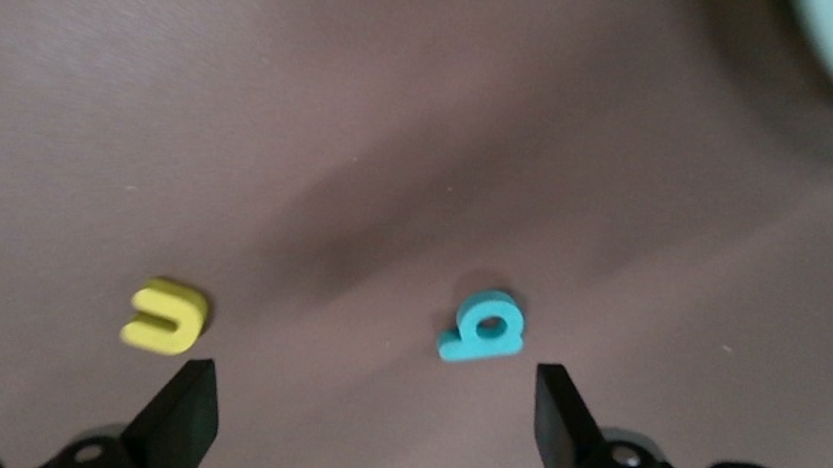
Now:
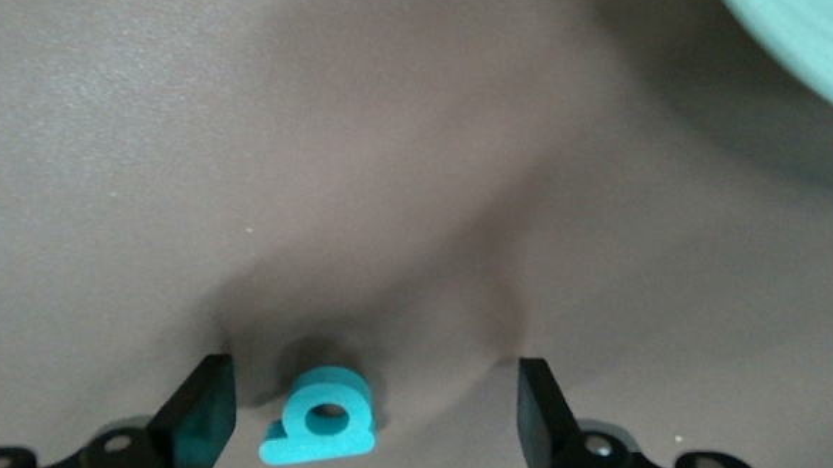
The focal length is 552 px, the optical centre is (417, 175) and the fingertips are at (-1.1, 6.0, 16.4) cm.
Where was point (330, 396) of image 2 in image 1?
[496, 311]
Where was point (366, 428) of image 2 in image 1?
[518, 334]
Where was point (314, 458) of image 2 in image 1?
[479, 356]
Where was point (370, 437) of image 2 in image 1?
[519, 341]
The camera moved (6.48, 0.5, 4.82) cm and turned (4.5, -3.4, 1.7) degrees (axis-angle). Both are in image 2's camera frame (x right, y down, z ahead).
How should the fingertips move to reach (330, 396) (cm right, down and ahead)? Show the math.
Match in image 1: (496, 311)
Lens distortion: small
Without the rotation = (496, 311) rotated by (-4.5, 3.4, -1.7) degrees = (537, 357)
Parallax in x = 537 - 330 = 207 px
Pixels from centre = 537 - 417 = 120 px
Depth = (focal length · move right - pixels from centre · move ahead) / parallax = (552 · 6.48 - 120 · 4.82) / 207 = (3576.96 - 578.4) / 207 = 2998.56 / 207 = 14.5 cm
Right of the camera = (x - centre x) · depth / focal length = (330 - 417) · 14.5 / 552 = -2.3 cm
Down from the camera = (y - centre y) · depth / focal length = (396 - 175) · 14.5 / 552 = 5.8 cm
Offset = (right, down, depth) - fingertips = (-2.3, 5.8, 14.5) - (-1.1, 6.0, 16.4) = (-1.2, -0.2, -1.9) cm
If I closed now, would that point be between the fingertips? yes
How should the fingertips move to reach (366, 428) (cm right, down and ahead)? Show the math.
Match in image 1: (518, 334)
Lens distortion: small
Without the rotation = (518, 334) rotated by (-4.5, 3.4, -1.7) degrees = (561, 381)
Parallax in x = 561 - 366 = 195 px
Pixels from centre = 561 - 417 = 144 px
Depth = (focal length · move right - pixels from centre · move ahead) / parallax = (552 · 6.48 - 144 · 4.82) / 195 = (3576.96 - 694.08) / 195 = 2882.88 / 195 = 14.8 cm
Right of the camera = (x - centre x) · depth / focal length = (366 - 417) · 14.8 / 552 = -1.4 cm
Down from the camera = (y - centre y) · depth / focal length = (428 - 175) · 14.8 / 552 = 6.8 cm
Offset = (right, down, depth) - fingertips = (-1.4, 6.8, 14.8) - (-1.1, 6.0, 16.4) = (-0.3, 0.8, -1.6) cm
If I closed now, would that point be between the fingertips? yes
